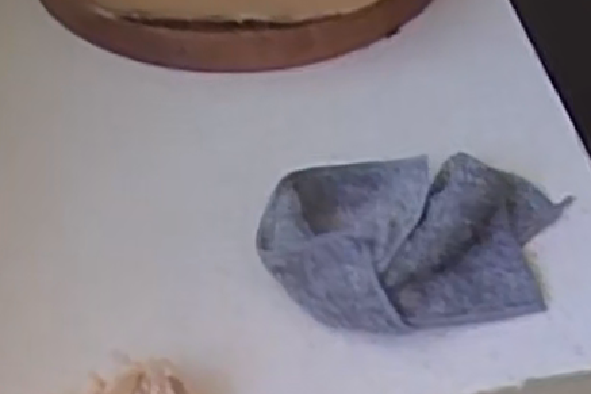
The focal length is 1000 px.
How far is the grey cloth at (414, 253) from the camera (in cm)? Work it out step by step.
Endpoints: (255, 234), (572, 202)
Real size: about 20.1 cm
Size in the image = sqrt((572 - 255)^2 + (234 - 202)^2) = 319 px
Depth = focal length * real size / size in the image = 1000 * 20.1 / 319 = 63.0 cm
